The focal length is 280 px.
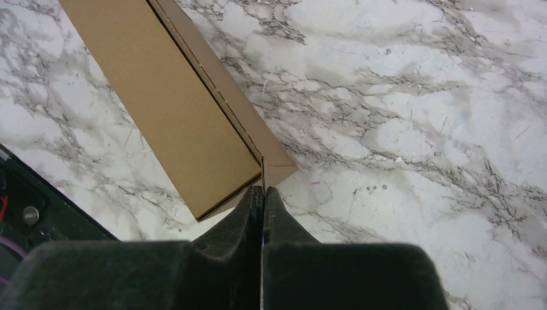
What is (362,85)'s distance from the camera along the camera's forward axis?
349mm

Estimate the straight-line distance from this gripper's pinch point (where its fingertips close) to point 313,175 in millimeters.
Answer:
216

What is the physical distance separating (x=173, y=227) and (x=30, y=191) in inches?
9.83

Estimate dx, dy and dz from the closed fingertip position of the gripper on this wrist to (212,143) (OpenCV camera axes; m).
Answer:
(-0.037, -0.028, 0.039)

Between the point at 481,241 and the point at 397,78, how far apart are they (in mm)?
214

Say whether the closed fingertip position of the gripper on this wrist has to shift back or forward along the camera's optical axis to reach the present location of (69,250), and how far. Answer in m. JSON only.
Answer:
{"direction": "back", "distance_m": 0.117}

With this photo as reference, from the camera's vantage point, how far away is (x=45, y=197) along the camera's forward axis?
434mm

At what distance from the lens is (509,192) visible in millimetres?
315

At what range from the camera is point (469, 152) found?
1.062 feet

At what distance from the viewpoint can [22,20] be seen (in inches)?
17.87

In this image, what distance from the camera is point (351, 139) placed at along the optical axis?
1.148 feet

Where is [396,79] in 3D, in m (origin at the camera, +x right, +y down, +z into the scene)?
(0.148, -0.095, 0.341)

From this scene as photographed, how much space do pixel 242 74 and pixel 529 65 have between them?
1.111 feet

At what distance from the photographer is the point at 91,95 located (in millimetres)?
425

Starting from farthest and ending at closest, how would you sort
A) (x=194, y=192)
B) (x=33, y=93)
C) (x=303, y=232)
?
(x=33, y=93) > (x=194, y=192) > (x=303, y=232)

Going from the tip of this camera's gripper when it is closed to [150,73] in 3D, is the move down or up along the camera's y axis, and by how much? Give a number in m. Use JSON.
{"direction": "up", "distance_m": 0.078}

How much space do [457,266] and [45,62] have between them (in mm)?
655

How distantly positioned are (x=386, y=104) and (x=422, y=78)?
0.170 feet

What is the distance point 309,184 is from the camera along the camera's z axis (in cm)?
35.9

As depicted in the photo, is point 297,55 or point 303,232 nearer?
point 303,232

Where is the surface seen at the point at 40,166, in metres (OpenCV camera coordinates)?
(-0.373, 0.015, 0.441)

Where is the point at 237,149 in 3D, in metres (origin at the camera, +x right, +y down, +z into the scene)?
(-0.025, -0.005, 0.184)

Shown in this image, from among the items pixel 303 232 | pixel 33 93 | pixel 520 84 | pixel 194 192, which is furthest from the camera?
pixel 33 93

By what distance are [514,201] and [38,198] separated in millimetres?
652

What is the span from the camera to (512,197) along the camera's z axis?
31.4cm

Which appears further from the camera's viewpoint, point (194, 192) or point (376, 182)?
point (376, 182)

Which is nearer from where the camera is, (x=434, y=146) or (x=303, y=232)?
(x=303, y=232)
